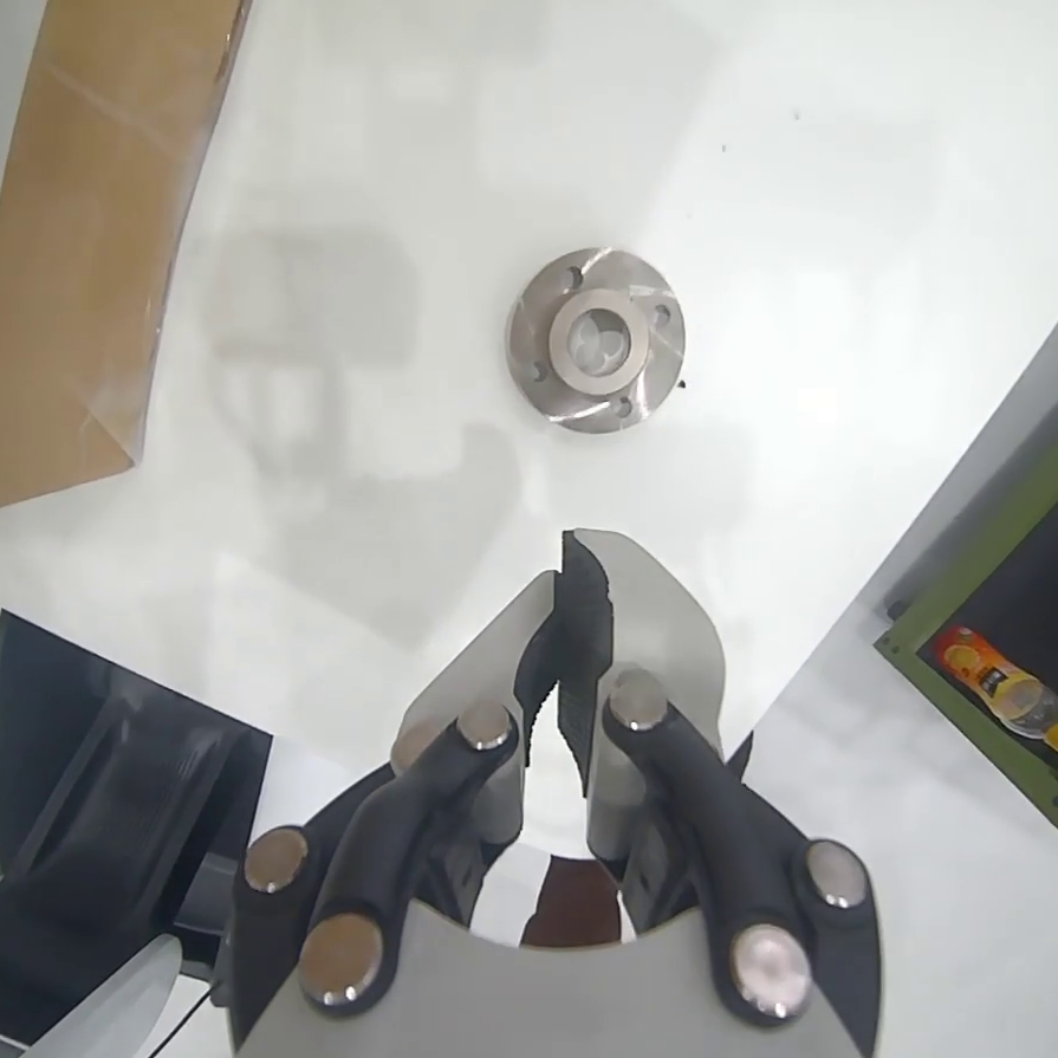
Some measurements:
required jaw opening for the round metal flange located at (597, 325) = 58 mm
